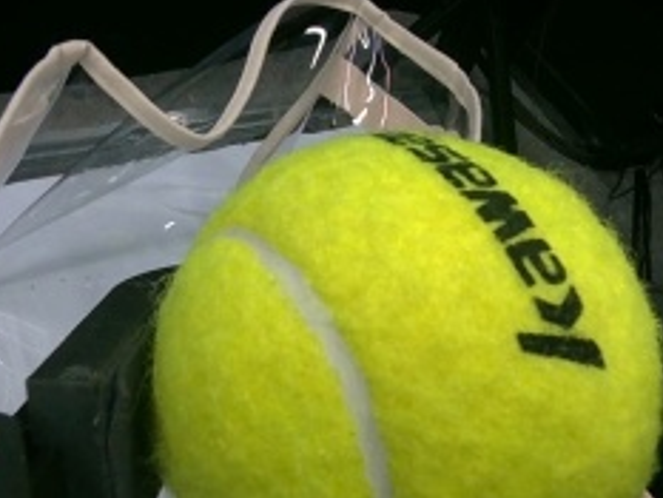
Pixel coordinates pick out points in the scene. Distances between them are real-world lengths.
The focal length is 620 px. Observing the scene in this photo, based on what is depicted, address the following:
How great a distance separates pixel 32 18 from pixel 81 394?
1308 mm

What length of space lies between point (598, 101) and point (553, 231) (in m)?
1.649

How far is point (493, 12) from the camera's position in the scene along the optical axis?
1427 mm

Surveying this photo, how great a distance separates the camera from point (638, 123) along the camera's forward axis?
1.518m

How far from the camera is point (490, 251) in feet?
0.202

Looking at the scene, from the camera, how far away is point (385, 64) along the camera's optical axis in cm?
36.4

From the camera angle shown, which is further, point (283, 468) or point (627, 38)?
point (627, 38)

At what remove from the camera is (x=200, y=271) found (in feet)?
0.228

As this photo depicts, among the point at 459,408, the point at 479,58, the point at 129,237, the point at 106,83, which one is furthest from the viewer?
the point at 479,58

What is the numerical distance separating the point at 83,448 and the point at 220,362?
0.020m

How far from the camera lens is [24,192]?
0.438m

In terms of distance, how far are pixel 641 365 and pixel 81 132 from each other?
4.517 ft

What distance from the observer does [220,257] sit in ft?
0.223

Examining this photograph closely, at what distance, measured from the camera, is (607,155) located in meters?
1.570

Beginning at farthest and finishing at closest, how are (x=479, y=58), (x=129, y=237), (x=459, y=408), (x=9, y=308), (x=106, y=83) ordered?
(x=479, y=58), (x=129, y=237), (x=9, y=308), (x=106, y=83), (x=459, y=408)

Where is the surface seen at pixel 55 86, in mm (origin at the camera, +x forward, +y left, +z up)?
(265, 117, 69)

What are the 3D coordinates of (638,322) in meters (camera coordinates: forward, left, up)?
(0.066, -0.033, -0.008)

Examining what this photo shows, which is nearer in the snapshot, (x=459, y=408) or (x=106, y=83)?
(x=459, y=408)

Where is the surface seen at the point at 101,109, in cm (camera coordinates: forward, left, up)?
(134.5, 49.6, 29.9)

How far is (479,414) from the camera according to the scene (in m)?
0.056

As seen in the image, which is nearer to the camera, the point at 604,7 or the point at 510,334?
the point at 510,334

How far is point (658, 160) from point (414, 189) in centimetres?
180.9

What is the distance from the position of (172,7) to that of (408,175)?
52.72 inches
